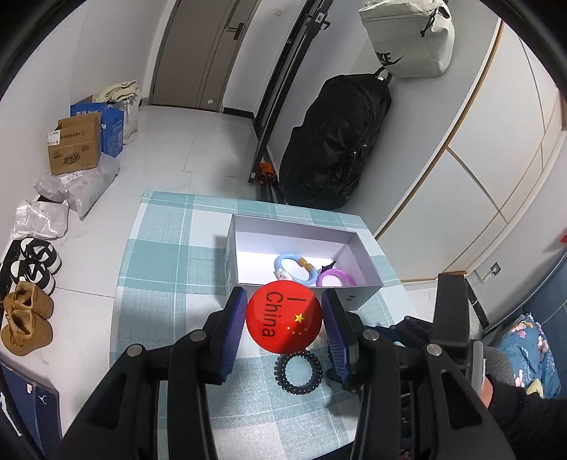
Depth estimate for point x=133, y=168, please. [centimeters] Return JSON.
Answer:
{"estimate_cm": 95.4}
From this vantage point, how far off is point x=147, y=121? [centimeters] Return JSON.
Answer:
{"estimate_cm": 140.0}
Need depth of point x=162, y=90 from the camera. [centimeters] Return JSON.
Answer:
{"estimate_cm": 165.4}
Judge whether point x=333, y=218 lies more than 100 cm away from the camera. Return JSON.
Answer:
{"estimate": false}
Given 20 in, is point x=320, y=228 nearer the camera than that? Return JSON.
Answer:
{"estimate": true}
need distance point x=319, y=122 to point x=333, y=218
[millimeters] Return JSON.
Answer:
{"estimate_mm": 291}
